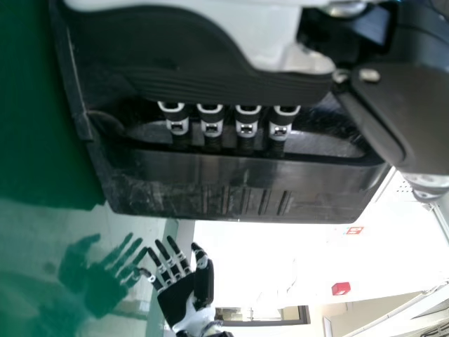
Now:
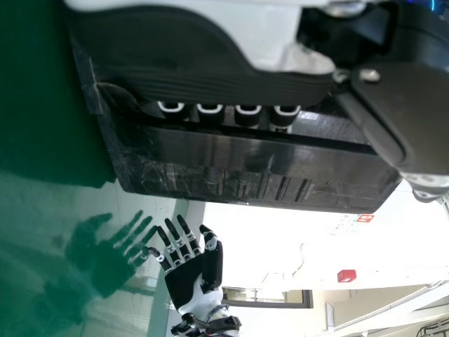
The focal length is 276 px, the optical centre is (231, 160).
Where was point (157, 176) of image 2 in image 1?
[144, 197]
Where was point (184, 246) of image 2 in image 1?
[175, 265]
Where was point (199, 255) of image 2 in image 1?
[190, 274]
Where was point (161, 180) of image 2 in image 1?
[148, 201]
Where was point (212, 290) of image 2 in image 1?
[205, 307]
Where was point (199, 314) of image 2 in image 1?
[193, 331]
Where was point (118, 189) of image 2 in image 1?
[108, 211]
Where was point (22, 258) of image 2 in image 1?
[18, 280]
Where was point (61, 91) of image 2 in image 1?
[50, 119]
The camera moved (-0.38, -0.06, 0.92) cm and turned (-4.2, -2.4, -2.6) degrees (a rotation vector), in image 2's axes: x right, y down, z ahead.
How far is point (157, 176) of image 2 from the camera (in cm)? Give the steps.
Same point in image 1: (144, 197)
Lens distortion: small
Without the rotation = (144, 197) rotated by (4.2, 2.4, 2.6) degrees = (156, 173)
Parallax in y = 173 - 176 = -3 px, too small to triangulate
Estimated depth ~ 22.2 cm
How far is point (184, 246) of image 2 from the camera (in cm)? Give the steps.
Same point in image 1: (175, 265)
Lens distortion: too large to triangulate
Estimated depth ~ 41.1 cm
